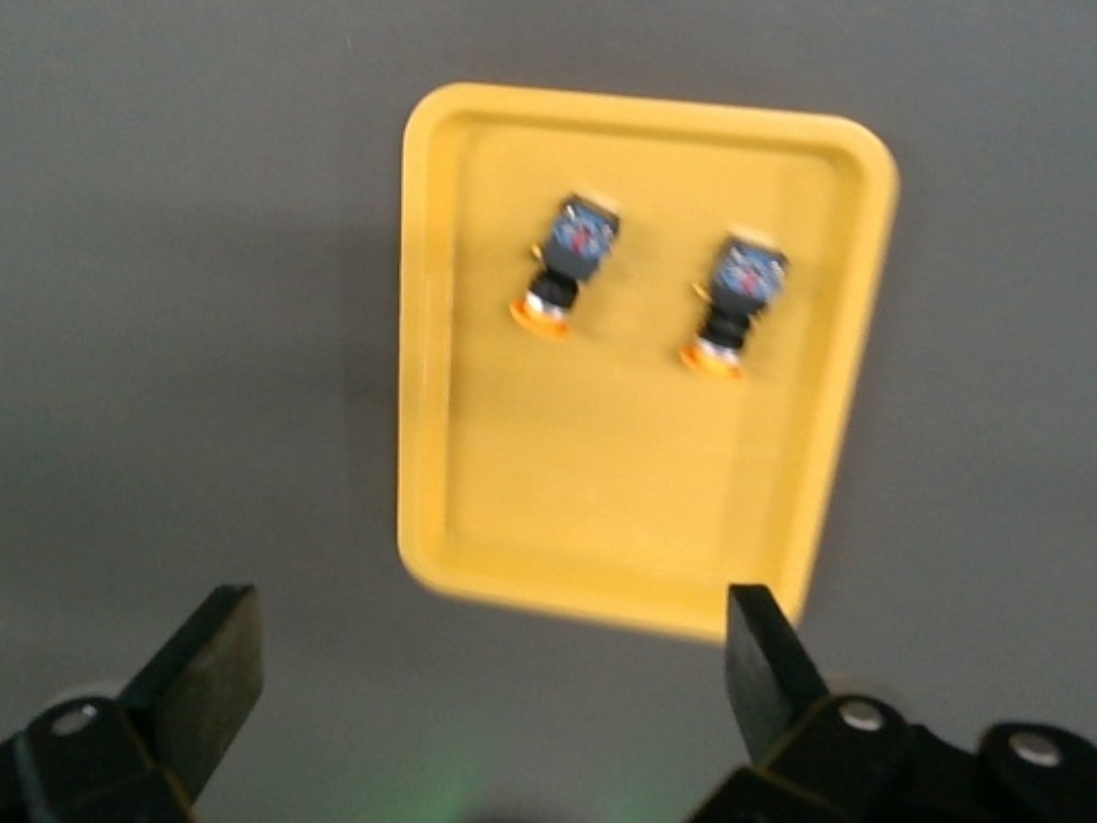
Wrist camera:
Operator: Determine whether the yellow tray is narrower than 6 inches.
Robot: nope
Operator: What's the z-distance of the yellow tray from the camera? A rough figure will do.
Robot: 21 inches
